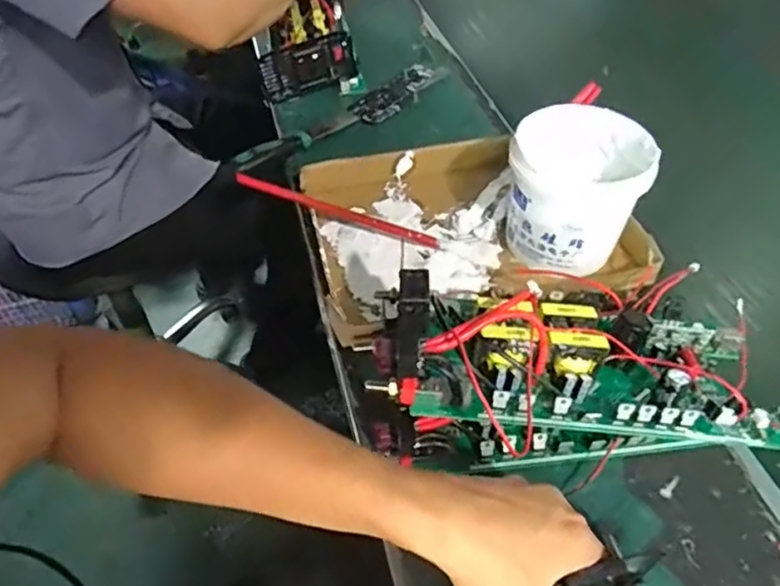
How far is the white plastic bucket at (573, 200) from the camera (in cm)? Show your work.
Opposite edges: (582, 104), (582, 276)
Actual span: about 16.4 cm
Span in pixels = 276 - 104 = 172 px
Focal length: about 590 px
Distance = focal length * actual span / span in pixels = 590 * 16.4 / 172 = 56.3 cm
